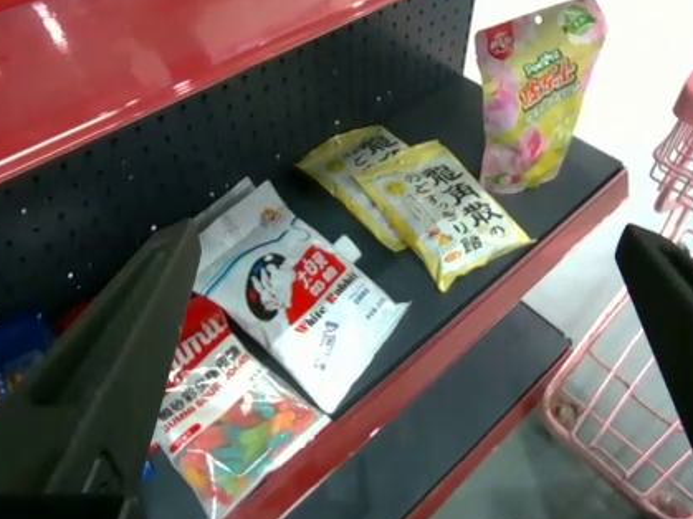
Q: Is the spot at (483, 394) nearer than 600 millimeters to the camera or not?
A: no
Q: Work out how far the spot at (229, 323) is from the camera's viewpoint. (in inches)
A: 21.7 inches
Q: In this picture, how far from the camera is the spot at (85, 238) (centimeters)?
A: 57.3 centimeters
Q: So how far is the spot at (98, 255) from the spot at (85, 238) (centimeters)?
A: 2.7 centimeters
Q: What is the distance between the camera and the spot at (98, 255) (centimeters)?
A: 59.4 centimeters
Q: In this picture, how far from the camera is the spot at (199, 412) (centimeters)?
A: 48.6 centimeters
